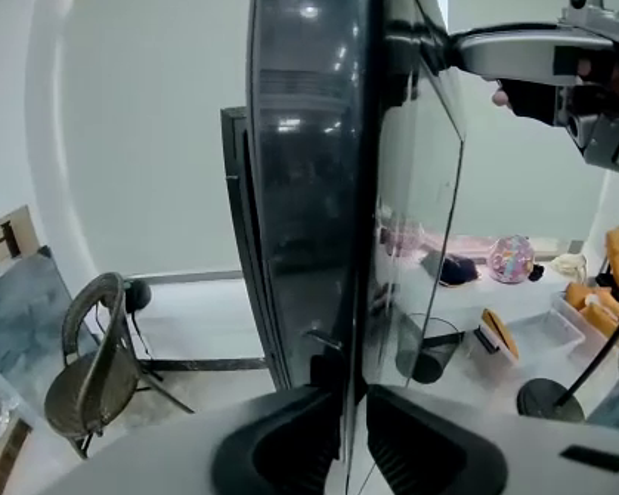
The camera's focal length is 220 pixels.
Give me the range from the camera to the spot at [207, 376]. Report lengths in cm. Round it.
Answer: 100 cm.
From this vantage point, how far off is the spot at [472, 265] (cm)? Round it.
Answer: 94 cm.
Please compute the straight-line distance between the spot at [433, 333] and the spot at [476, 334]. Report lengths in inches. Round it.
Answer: 9 in.
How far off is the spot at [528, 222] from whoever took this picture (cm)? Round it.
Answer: 95 cm.
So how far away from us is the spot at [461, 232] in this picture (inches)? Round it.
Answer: 39 in.
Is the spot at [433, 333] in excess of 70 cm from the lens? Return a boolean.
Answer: True
